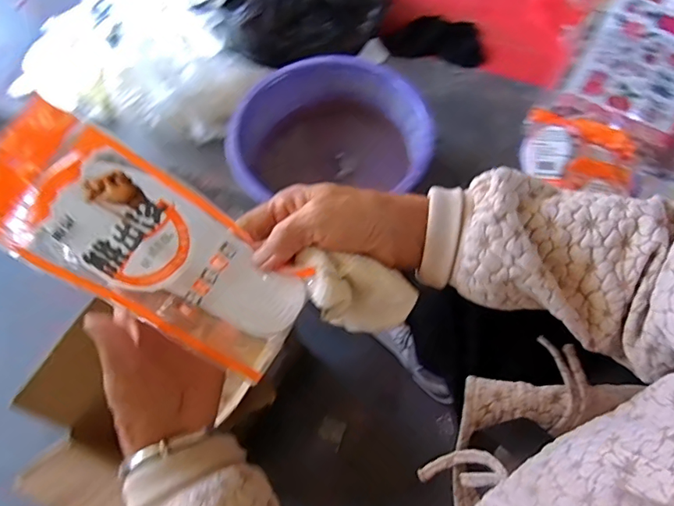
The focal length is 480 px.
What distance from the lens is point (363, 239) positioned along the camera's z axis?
0.32m

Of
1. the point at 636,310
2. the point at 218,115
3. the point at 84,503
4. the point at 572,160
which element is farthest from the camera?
the point at 218,115

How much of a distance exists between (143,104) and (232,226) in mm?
562

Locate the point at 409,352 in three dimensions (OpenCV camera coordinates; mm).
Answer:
(114, 155, 740)

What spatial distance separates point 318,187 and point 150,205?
0.11 meters

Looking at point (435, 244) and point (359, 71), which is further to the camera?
point (359, 71)

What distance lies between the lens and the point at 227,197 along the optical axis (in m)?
0.85

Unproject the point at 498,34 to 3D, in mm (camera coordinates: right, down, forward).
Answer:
(315, -423, 916)

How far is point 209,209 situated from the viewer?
0.33 meters

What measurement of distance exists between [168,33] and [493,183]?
84.9 cm

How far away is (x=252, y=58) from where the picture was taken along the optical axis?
852 millimetres

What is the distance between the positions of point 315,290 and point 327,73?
0.53 metres

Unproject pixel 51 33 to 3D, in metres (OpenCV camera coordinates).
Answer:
(-0.543, -0.424, 1.014)

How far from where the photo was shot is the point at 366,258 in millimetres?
327

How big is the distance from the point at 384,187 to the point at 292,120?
18.9 cm

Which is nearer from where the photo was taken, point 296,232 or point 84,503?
point 296,232

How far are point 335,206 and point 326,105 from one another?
0.52 meters

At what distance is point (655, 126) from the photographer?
743 millimetres

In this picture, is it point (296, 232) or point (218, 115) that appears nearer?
point (296, 232)

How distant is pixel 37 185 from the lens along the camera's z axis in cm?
31.7

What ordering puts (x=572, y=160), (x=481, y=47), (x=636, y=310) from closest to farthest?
1. (x=636, y=310)
2. (x=572, y=160)
3. (x=481, y=47)

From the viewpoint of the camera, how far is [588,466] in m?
0.25

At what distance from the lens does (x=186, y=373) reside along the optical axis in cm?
33.3
